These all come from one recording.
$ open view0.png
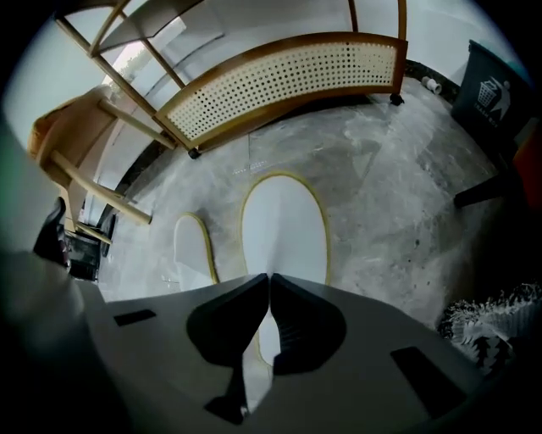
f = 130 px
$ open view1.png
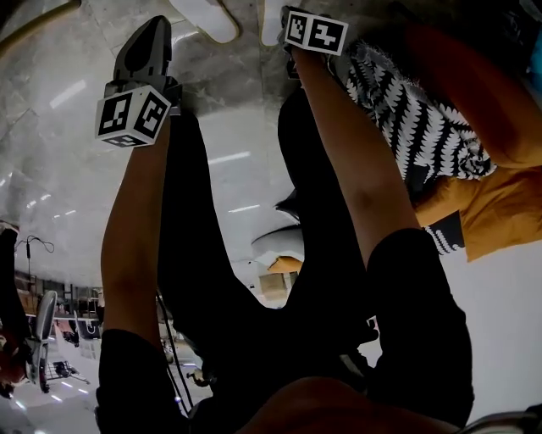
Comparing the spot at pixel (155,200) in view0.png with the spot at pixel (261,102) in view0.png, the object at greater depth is the spot at pixel (155,200) in view0.png.
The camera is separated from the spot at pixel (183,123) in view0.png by 0.26 meters.
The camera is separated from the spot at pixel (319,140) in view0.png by 0.25 meters.
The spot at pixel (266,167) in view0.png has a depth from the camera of 0.26 meters.
